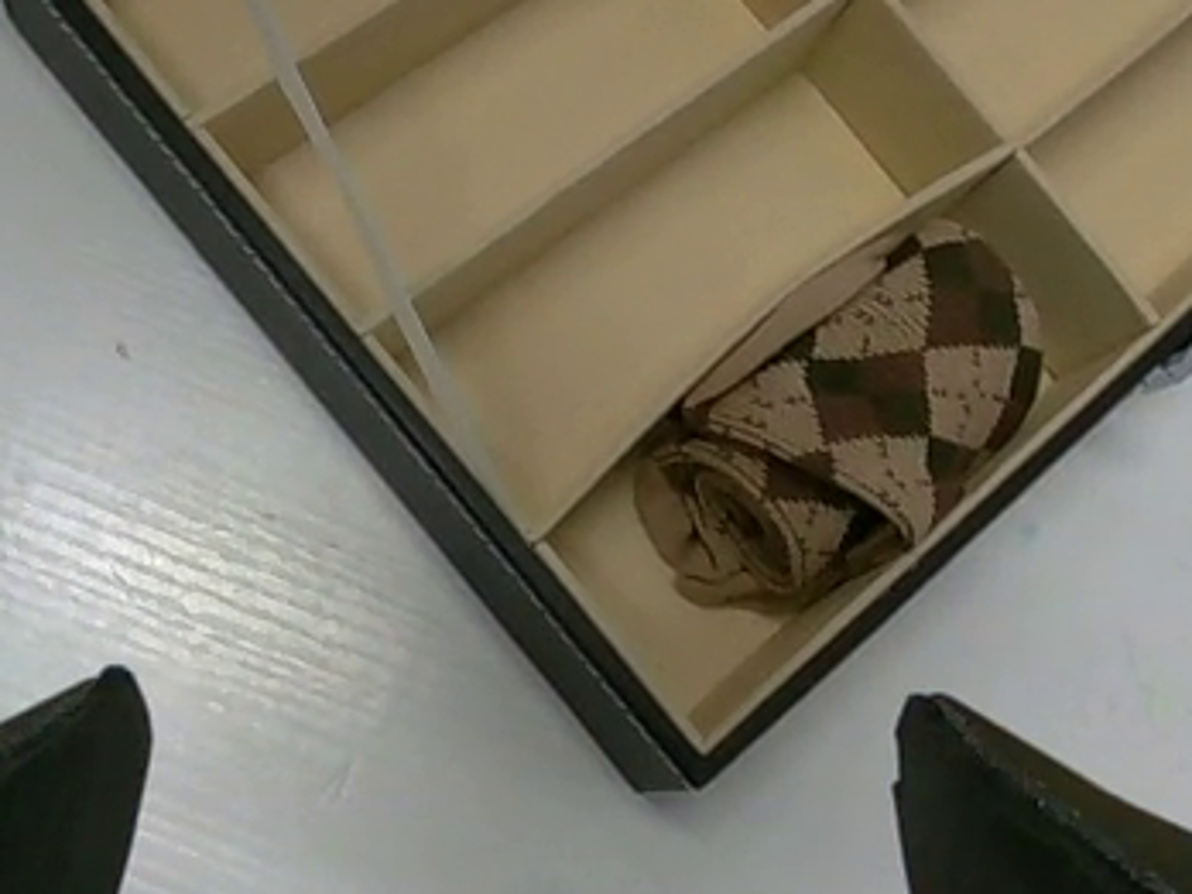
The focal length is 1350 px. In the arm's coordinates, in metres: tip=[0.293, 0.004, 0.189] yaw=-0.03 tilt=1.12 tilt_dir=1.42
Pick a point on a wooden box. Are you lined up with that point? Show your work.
Wooden box: at (662, 15)
Spot straight below the gripper: (356, 791)
Offset right in the image ≈ 0.071 m
Offset up in the image ≈ 0.212 m
Image right, in the arm's axes = (cos(yaw), sin(yaw)) = (cos(-0.03), sin(-0.03)) = (1.000, -0.030)
Image up, in the arm's axes = (-sin(yaw), cos(yaw)) = (0.030, 1.000)
Move = offset right * image right + offset up * image up = 0.071 * (1.000, -0.030) + 0.212 * (0.030, 1.000) = (0.077, 0.210) m
New position = tip + move = (0.293, 0.004) + (0.077, 0.210) = (0.370, 0.214) m
Length of the move = sqrt(0.077^2 + 0.210^2) = 0.224 m
Lined up (within 0.02 m)? 0.224 >= 0.02, so no
